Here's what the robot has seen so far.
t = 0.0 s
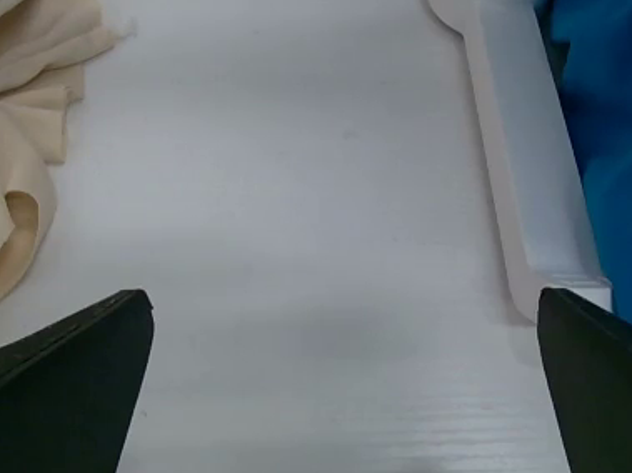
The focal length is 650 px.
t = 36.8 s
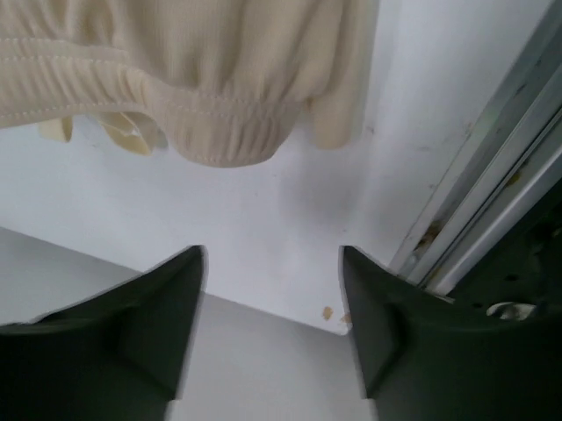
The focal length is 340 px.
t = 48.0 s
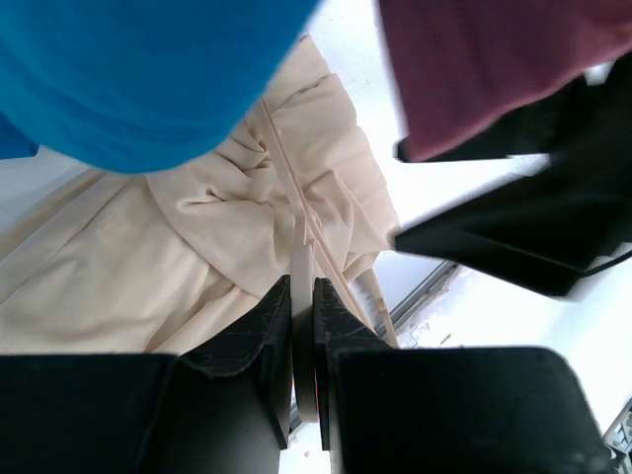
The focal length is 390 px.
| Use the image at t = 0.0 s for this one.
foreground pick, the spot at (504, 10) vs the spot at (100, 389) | The spot at (100, 389). |
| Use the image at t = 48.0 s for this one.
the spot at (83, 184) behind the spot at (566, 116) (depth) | 2.5 inches. |
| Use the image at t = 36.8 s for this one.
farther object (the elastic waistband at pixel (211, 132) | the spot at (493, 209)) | The spot at (493, 209). |
